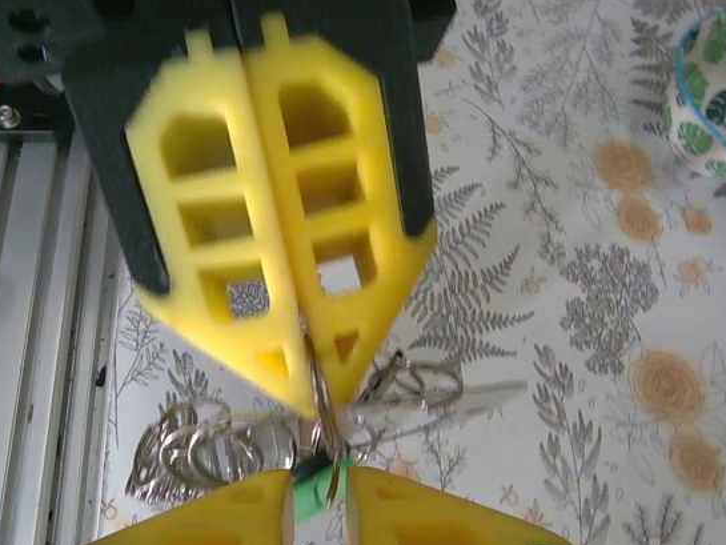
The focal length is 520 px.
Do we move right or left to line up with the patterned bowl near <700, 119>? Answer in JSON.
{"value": "right"}
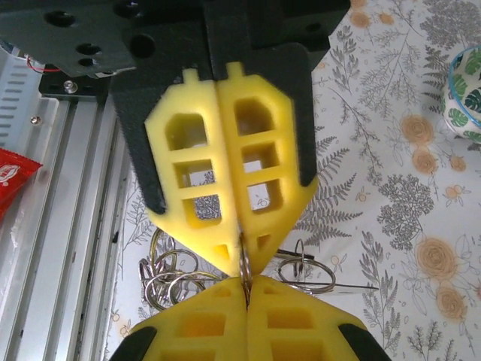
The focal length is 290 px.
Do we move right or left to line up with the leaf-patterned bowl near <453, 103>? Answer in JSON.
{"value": "right"}
